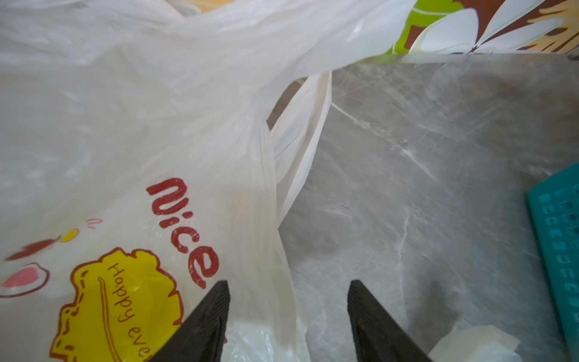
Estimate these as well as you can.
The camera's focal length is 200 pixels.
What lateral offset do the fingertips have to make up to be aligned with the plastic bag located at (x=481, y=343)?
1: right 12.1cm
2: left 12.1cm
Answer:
1
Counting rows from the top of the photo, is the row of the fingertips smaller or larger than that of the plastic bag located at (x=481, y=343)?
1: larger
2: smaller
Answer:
2
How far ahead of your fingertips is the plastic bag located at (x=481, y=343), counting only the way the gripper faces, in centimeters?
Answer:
0.7cm
